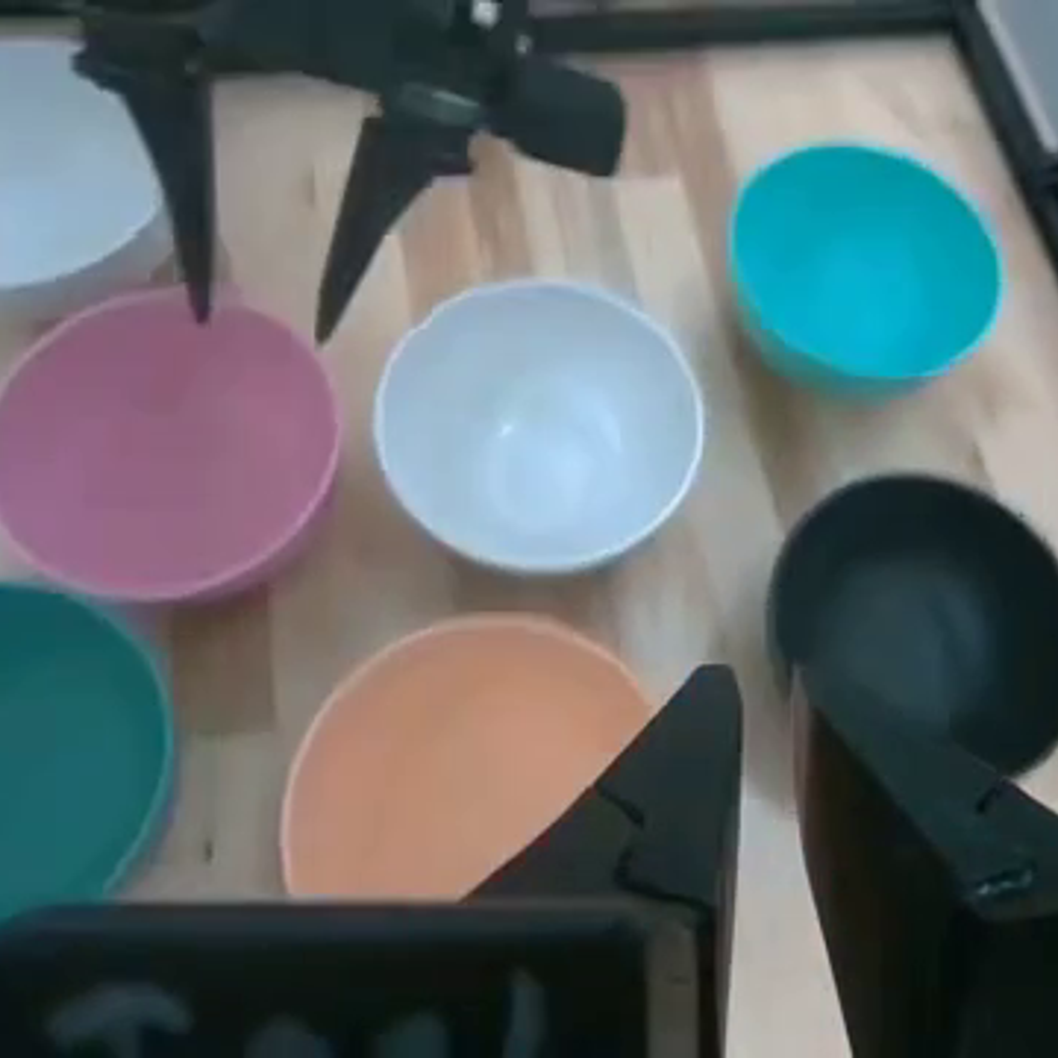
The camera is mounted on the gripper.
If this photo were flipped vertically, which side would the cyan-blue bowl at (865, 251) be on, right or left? Right.
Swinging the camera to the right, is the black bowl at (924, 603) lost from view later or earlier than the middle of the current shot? Later.
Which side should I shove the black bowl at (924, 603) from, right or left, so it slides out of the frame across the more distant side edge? Right.
